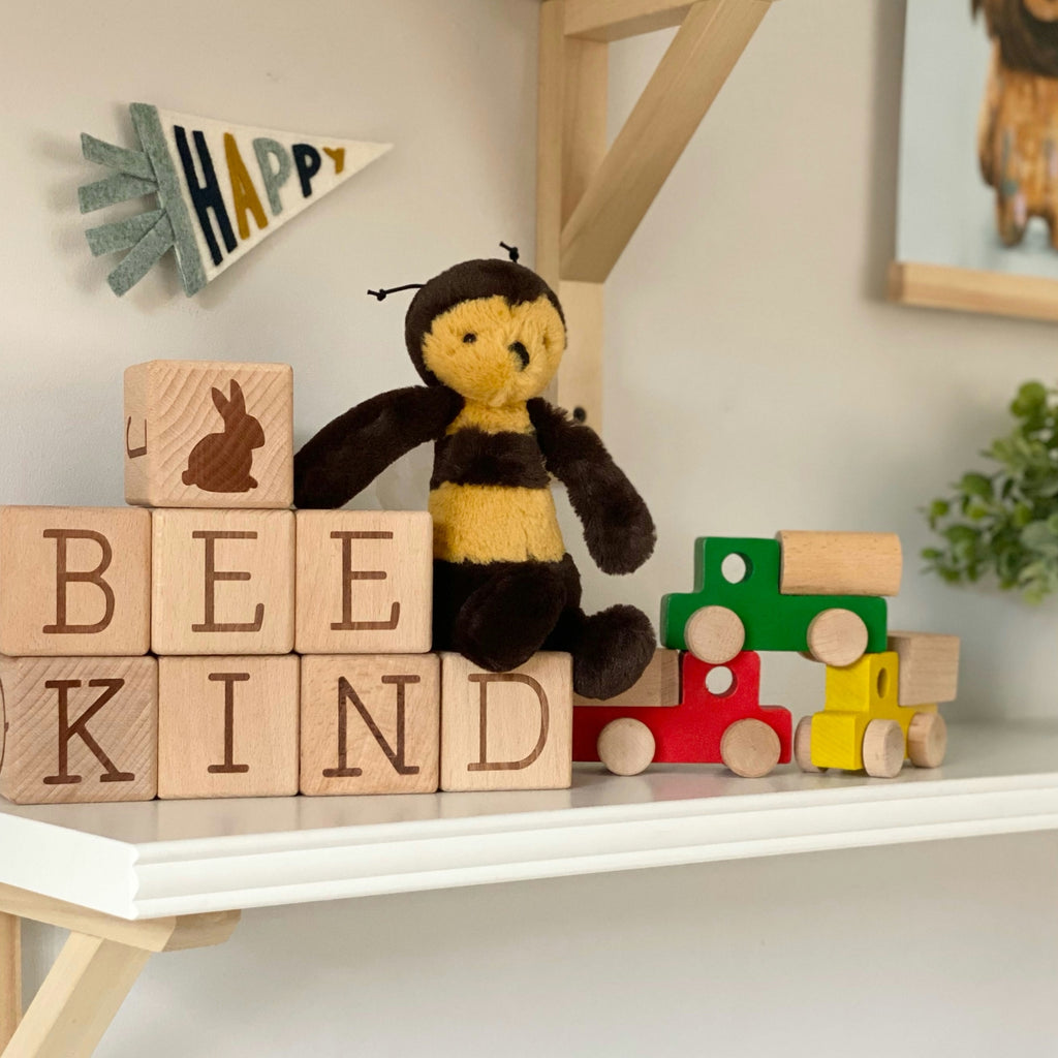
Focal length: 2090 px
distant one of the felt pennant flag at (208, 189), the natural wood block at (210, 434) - the felt pennant flag
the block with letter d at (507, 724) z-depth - 620 mm
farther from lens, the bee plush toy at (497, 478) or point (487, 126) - point (487, 126)
